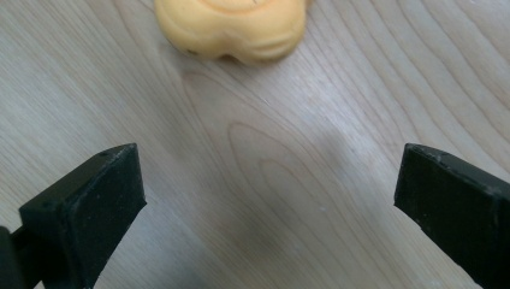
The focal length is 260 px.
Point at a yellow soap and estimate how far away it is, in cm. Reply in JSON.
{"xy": [250, 30], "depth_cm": 8.5}
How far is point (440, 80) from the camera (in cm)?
12.0
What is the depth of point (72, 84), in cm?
11.1
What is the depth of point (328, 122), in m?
0.12
